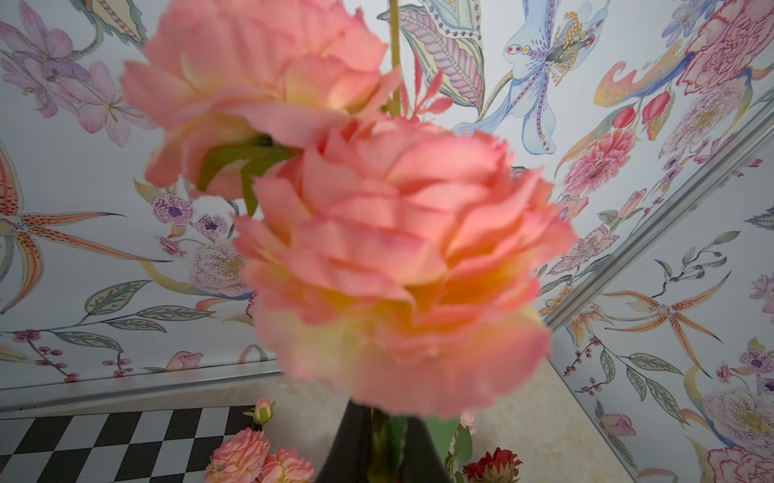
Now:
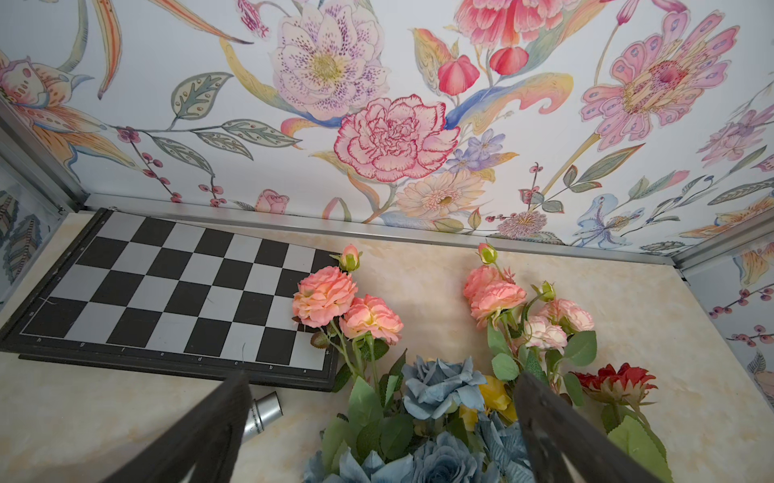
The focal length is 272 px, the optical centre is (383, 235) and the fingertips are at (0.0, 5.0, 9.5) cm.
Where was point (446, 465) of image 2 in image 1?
out of view
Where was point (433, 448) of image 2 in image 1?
out of view
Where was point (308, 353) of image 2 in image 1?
out of view
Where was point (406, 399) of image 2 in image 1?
out of view
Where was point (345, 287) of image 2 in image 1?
[257, 450]
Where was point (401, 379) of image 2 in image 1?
out of view
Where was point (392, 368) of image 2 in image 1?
out of view
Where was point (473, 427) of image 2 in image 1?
out of view
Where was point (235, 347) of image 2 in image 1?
out of view
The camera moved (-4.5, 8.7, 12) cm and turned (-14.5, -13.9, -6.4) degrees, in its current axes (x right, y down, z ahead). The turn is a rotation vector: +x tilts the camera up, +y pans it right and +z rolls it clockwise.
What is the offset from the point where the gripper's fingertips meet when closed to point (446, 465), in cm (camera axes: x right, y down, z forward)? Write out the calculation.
In image 1: out of view, so can't triangulate
Depth by eye ≈ 21.3 cm
Right of the camera ≈ 4.9 cm
Down from the camera ≈ 16.9 cm
Offset = (right, down, depth) - fingertips = (4.9, 16.9, 21.3) - (0.0, 5.0, 9.5) = (4.9, 11.9, 11.8) cm
Between the fingers? no
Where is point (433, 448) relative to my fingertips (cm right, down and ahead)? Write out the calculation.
In image 1: out of view, so can't triangulate
Depth by eye ≈ 22.0 cm
Right of the camera ≈ 4.0 cm
Down from the camera ≈ 16.2 cm
Offset = (right, down, depth) - fingertips = (4.0, 16.2, 22.0) - (0.0, 5.0, 9.5) = (4.0, 11.2, 12.5) cm
Between the fingers? no
